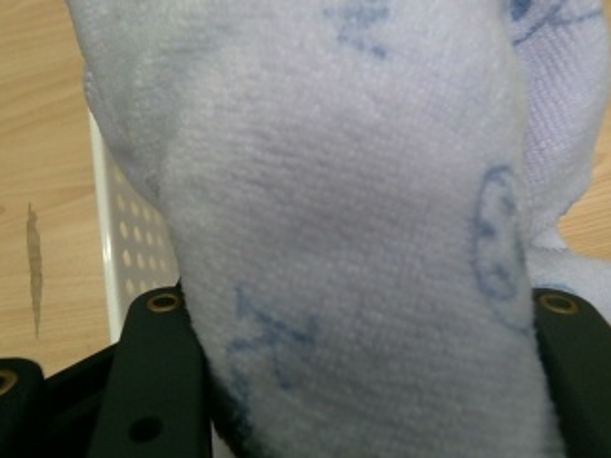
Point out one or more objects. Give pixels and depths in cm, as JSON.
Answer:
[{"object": "towel", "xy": [346, 218], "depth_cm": 6.2}, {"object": "perforated basket wall", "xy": [128, 241], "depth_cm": 22.0}]

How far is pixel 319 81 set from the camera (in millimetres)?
61

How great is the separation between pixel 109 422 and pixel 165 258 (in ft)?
0.709

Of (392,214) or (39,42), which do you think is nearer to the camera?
(392,214)

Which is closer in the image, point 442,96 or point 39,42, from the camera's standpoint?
point 442,96

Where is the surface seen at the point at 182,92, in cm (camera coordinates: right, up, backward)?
(-2.0, 2.3, -6.8)

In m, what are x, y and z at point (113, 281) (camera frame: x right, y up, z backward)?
(-0.094, -0.026, -0.200)

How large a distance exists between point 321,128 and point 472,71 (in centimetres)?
2.7

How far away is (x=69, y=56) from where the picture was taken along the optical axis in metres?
0.305

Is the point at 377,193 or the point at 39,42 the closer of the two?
the point at 377,193

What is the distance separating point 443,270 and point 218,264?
0.035 m

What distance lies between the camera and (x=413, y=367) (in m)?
0.062

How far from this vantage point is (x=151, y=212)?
0.255 metres

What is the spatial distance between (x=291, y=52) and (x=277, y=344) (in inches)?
1.75

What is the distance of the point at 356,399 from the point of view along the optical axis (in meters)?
0.063

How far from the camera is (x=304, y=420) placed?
0.213 feet

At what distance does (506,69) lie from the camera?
7.1 cm

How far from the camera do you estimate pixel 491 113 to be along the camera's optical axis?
0.224ft
